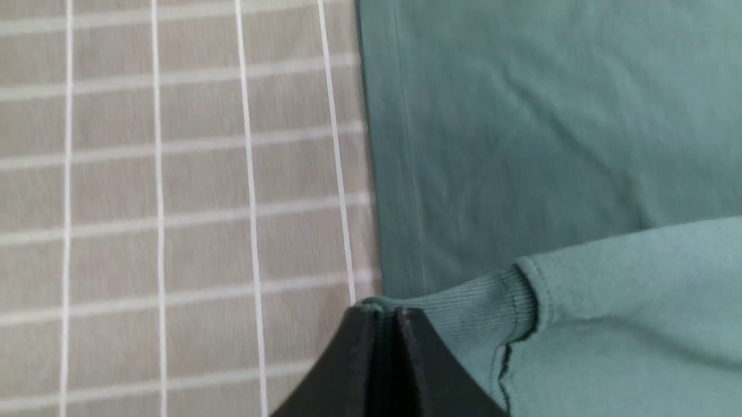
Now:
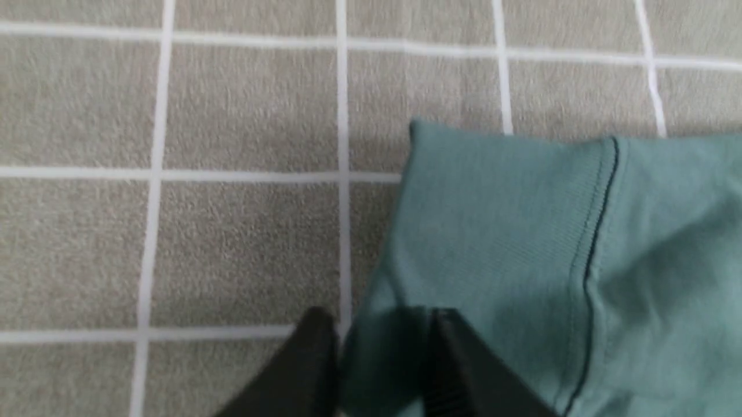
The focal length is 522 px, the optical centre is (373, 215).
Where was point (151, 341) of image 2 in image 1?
out of view
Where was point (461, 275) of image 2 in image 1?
out of view
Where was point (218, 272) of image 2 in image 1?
out of view
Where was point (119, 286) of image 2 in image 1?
out of view
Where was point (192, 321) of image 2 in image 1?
out of view
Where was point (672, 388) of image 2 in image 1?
out of view
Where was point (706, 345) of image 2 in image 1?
out of view
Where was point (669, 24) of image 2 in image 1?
out of view
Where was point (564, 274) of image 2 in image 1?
out of view
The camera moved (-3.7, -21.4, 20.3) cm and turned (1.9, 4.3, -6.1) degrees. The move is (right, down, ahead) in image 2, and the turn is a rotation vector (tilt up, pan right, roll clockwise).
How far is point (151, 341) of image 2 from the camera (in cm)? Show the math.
Match in image 1: out of view, so can't triangulate
Depth ≈ 11.8 cm
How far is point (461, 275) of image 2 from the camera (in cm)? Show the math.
Match in image 1: out of view, so can't triangulate
Depth ≈ 12.1 cm
